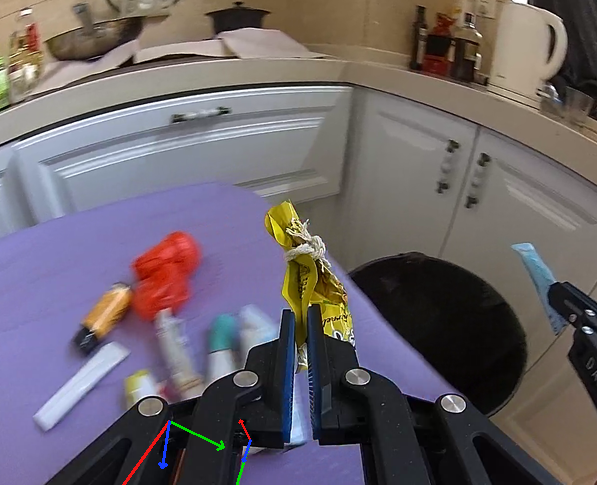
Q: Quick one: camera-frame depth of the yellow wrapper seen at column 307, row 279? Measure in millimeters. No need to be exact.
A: around 136 millimeters
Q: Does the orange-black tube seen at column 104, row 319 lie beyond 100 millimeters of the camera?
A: yes
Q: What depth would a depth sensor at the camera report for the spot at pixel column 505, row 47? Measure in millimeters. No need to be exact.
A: around 481 millimeters
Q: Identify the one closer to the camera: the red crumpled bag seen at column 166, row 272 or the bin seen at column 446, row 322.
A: the red crumpled bag
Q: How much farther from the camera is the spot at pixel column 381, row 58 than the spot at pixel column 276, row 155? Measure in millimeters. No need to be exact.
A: around 105 millimeters
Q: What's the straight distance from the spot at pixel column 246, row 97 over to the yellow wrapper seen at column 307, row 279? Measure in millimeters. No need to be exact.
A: around 555 millimeters
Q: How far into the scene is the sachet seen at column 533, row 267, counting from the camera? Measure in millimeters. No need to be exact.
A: around 182 millimeters
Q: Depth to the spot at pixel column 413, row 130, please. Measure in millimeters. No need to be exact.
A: around 619 millimeters
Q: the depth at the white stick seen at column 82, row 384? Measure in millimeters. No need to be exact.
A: around 163 millimeters
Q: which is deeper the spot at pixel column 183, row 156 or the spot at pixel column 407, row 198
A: the spot at pixel column 407, row 198
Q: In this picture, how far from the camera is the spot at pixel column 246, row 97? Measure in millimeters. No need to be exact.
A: around 578 millimeters
